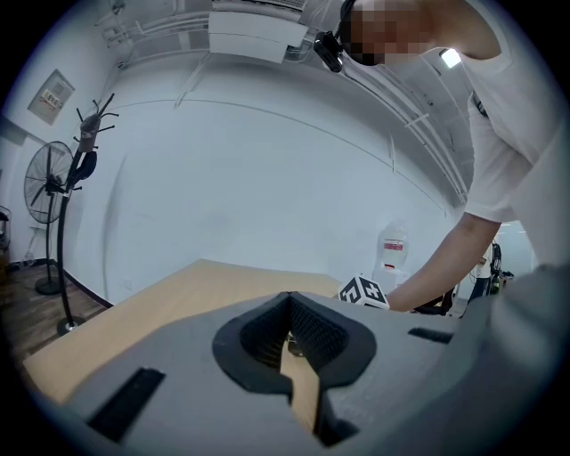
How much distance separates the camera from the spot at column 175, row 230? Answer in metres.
0.835 m.
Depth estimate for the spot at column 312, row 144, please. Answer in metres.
1.160 m.
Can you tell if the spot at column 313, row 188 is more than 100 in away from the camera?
No.
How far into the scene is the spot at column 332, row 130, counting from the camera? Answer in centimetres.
124.3 cm.
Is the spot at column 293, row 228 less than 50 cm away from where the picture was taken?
No.
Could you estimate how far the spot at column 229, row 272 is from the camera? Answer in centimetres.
72.7 cm.
